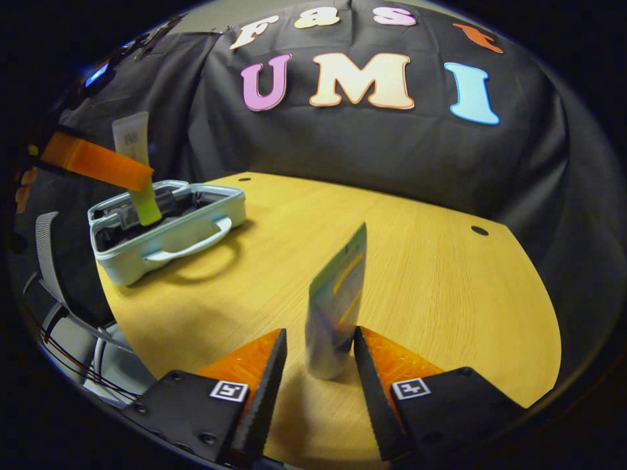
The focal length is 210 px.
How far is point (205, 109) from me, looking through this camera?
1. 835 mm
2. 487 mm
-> 1
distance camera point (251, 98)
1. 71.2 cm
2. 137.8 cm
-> 1
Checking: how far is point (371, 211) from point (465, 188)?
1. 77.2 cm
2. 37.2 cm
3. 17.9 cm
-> 2
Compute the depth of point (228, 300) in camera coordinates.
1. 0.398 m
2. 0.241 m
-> 2
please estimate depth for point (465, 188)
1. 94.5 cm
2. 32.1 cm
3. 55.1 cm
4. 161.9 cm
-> 3
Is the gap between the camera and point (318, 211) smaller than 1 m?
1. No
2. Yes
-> 2
